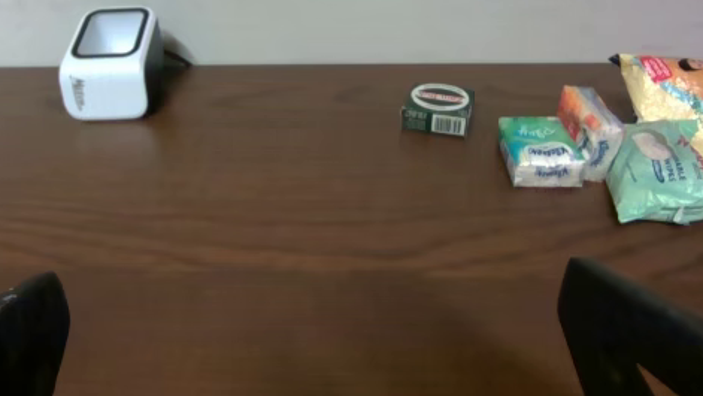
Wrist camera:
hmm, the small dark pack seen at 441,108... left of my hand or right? It's right for the small dark pack seen at 441,108.
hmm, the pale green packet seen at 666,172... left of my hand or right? It's right for the pale green packet seen at 666,172.
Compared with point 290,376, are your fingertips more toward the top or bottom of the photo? The fingertips are closer to the top edge than point 290,376.
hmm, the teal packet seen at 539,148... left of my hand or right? It's right for the teal packet seen at 539,148.
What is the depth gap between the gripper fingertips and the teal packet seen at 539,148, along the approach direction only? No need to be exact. Roughly 0.28 m ahead of the tips.
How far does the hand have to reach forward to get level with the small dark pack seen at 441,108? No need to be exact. Approximately 0.35 m.
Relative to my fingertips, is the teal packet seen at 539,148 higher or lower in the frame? The teal packet seen at 539,148 is higher in the frame.
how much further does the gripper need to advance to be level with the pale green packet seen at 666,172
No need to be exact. 0.24 m forward.
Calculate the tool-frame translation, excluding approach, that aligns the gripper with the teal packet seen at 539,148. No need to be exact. The in-plane displacement from the gripper axis to the teal packet seen at 539,148 amounts to 0.19 m right and 0.10 m down.
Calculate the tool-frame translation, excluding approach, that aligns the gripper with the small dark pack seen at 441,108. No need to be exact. The in-plane displacement from the gripper axis to the small dark pack seen at 441,108 amounts to 0.13 m right and 0.10 m down.
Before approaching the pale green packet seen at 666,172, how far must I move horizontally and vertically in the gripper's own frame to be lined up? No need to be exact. To line the gripper up with the pale green packet seen at 666,172 in its own frame, it should move 0.26 m right and 0.10 m down.
